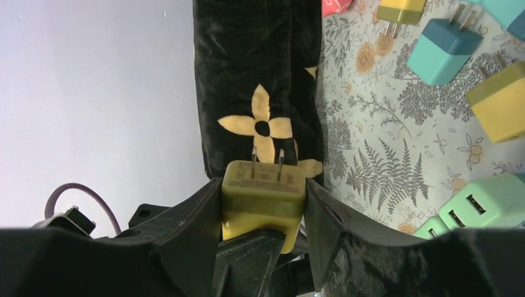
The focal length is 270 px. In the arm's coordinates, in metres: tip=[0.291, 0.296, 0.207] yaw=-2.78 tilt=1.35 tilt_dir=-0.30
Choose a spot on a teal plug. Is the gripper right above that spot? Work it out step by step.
Teal plug: pixel (487, 203)
Going straight down, the gripper lands at: (519, 157)
Offset right in the image ≈ 0.032 m (as if seen from straight overhead; perspective puts the point's pixel left of the landing spot)
Offset up in the image ≈ -0.015 m
Image right, in the arm's axes = (cos(yaw), sin(yaw)) = (cos(-2.78), sin(-2.78)) = (-0.935, -0.354)
Image up, in the arm's axes = (-sin(yaw), cos(yaw)) = (0.354, -0.935)
Move = offset right × image right + offset up × image up = 0.032 × (-0.935, -0.354) + (-0.015) × (0.354, -0.935) = (-0.035, 0.003) m
New position = tip + move = (0.291, 0.296) + (-0.035, 0.003) = (0.256, 0.299) m
Distance to move = √((-0.035)² + 0.003²) = 0.035 m
Lined up (within 0.02 m)? 0.035 ≥ 0.02, so no
